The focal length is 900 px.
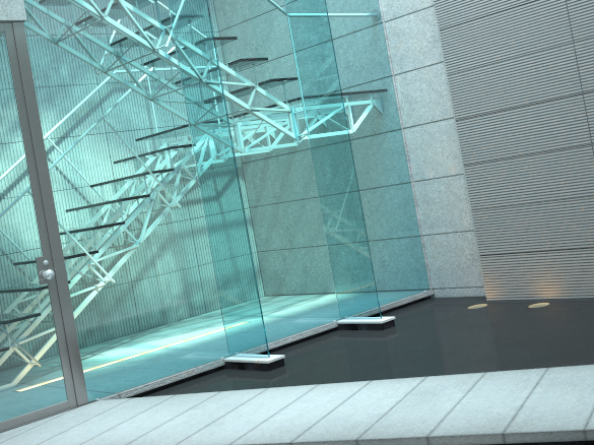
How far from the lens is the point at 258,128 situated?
18.9 ft

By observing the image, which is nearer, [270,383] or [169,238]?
[270,383]

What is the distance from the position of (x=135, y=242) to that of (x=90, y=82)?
0.92 meters

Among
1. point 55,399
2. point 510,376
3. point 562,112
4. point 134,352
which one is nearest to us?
point 510,376

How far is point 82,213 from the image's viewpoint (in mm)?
4913

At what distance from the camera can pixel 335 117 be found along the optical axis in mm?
5807

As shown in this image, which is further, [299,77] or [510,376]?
[299,77]

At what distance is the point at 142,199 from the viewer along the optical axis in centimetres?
516

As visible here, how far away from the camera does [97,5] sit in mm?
5069

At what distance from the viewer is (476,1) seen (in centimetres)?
576

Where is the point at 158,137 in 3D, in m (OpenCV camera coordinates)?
(-0.81, -0.50, 5.26)

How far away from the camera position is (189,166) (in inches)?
212

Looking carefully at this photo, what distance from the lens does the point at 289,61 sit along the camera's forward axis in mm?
5977

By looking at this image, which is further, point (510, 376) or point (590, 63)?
point (590, 63)

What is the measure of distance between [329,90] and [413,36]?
1.01 meters

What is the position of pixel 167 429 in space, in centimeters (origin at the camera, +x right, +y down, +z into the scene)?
(-56, 89, 397)

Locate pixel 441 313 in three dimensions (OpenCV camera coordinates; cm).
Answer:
(95, 60, 595)

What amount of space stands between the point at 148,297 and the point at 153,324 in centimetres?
16

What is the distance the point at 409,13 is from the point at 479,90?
0.94 metres

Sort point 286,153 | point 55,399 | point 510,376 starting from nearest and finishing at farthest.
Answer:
point 510,376 < point 55,399 < point 286,153

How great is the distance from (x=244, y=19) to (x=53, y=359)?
7.95 ft

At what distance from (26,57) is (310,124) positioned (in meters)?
1.97

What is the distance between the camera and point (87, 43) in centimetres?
501
